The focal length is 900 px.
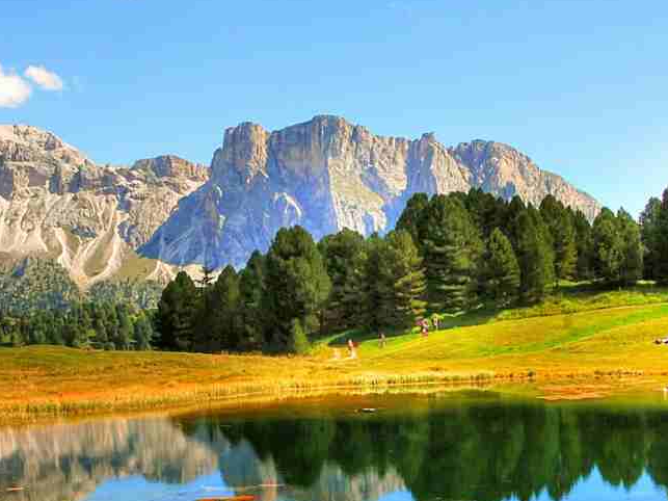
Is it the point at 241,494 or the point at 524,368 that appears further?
the point at 524,368

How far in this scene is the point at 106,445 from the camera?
44706mm

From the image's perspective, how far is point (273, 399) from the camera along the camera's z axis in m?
66.0

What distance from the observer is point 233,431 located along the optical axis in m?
48.4

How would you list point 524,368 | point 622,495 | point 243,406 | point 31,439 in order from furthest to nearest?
1. point 524,368
2. point 243,406
3. point 31,439
4. point 622,495

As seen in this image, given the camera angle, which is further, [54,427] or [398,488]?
[54,427]

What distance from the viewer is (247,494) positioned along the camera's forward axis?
3160 cm

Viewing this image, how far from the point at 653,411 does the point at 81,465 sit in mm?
29646

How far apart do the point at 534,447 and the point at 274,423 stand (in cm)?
1760

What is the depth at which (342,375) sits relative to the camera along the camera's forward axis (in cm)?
7728

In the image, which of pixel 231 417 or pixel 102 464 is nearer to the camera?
pixel 102 464

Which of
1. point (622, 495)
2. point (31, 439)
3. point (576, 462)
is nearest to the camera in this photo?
point (622, 495)

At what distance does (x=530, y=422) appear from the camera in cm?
4630

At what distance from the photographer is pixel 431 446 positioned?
4023 centimetres

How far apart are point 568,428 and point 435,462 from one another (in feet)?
34.0

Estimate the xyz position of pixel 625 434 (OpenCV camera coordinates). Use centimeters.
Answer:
(1349, 851, 3993)

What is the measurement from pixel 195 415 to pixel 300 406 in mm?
6846

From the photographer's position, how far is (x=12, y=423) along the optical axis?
53713 millimetres

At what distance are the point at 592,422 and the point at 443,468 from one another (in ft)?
44.4

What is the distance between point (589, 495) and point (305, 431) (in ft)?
68.8

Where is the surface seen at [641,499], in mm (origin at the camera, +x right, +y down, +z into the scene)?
(9742, 7885, 27221)

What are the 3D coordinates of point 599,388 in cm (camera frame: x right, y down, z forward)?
(1922, 993, 6278)

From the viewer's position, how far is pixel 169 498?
3162 cm
